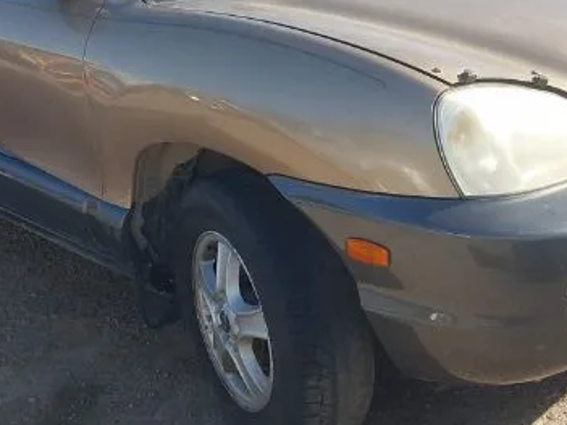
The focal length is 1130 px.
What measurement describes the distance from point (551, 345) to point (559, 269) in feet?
0.73

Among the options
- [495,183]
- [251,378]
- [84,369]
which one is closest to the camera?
[495,183]

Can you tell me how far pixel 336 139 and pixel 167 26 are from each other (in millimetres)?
731

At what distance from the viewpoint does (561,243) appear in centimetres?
247

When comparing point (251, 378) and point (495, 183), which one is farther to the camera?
point (251, 378)

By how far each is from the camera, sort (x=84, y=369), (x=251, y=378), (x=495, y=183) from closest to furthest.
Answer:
1. (x=495, y=183)
2. (x=251, y=378)
3. (x=84, y=369)

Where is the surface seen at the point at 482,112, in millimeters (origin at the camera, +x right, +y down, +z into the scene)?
(446, -225, 2531)

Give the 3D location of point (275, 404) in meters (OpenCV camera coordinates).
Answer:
(-0.02, 0.49, 2.99)

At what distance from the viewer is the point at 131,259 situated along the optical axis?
3.49 m

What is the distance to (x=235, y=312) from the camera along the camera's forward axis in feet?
10.2

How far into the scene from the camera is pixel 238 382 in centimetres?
324

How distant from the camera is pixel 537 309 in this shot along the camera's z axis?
254 centimetres

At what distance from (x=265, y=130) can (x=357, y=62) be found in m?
0.29

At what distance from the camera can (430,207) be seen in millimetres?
2523

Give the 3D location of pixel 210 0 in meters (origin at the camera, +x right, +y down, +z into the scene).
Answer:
(-0.21, -0.60, 3.15)

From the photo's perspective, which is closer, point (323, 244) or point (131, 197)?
point (323, 244)

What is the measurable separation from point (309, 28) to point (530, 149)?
65 cm

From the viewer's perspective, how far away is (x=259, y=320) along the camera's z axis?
3054mm

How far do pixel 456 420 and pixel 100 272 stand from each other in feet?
6.01

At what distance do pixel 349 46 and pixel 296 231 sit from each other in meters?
0.49

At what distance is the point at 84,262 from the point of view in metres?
4.70

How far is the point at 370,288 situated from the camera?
2695 millimetres

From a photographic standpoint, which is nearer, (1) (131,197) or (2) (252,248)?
(2) (252,248)
